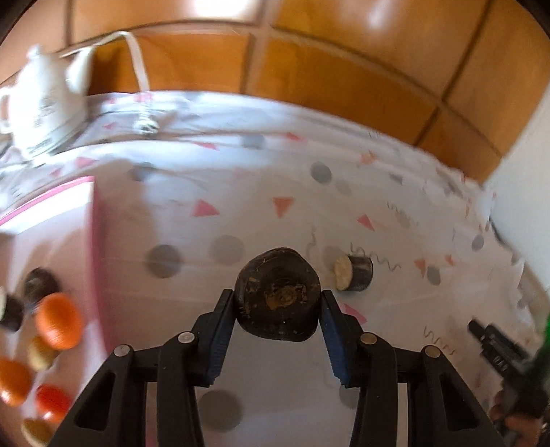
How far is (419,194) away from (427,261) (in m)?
0.130

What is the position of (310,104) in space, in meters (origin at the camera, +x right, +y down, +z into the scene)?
(0.063, -0.216, 0.361)

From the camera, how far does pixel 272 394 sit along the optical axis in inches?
4.71

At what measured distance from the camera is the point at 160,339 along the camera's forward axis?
125 mm

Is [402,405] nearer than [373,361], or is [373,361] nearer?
[373,361]

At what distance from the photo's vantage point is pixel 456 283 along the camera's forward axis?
0.757ft

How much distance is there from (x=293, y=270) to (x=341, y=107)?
36.7 centimetres

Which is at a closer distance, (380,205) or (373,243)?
(373,243)

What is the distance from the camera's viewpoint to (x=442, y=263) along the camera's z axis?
0.248 metres

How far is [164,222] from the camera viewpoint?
0.601 feet

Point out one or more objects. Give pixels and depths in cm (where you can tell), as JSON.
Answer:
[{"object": "white cord", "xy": [139, 64]}, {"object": "dark brown round fruit", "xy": [277, 296], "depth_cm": 10.5}, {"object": "pink-edged tray", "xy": [97, 245], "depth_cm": 14.3}, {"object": "white teapot", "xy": [39, 103]}]

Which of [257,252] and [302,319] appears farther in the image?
[257,252]

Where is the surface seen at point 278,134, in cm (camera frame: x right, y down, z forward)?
(0.5, -13.2, 31.1)

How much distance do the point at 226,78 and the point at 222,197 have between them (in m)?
0.242

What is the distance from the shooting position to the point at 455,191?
396 millimetres

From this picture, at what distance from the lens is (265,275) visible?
10.9 centimetres

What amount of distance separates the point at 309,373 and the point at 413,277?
16.7 cm

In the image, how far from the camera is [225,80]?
12.44 inches
